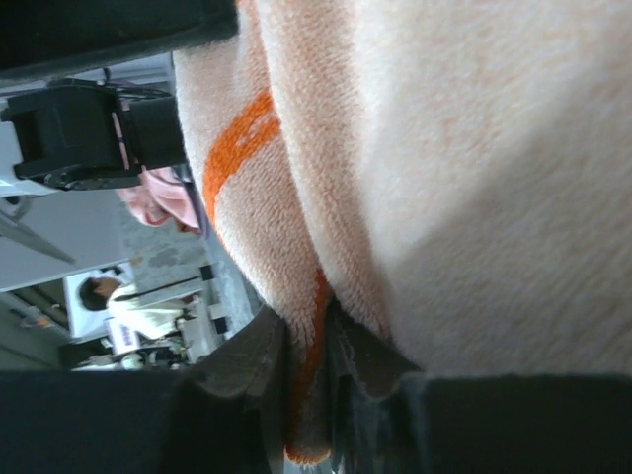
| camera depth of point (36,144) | 13.1 in |
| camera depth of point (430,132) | 3.7 in |
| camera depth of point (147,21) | 4.8 in |
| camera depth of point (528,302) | 3.2 in |
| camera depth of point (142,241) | 86.0 in |
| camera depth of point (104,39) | 4.9 in |
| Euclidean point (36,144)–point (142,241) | 77.6 in |
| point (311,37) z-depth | 4.2 in |
